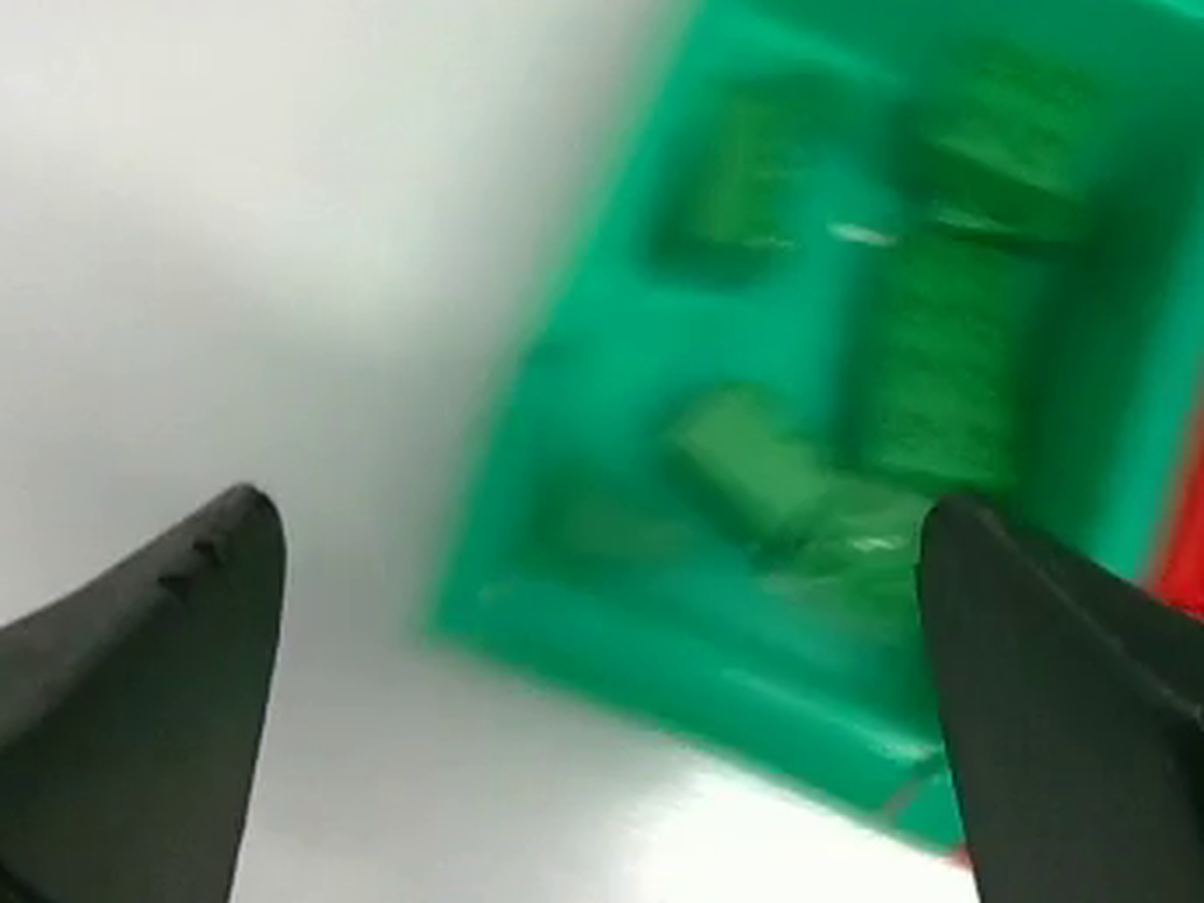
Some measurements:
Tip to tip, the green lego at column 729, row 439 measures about 4 cm.
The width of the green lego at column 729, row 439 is 2 cm.
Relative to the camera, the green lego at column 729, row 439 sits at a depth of 29 cm.
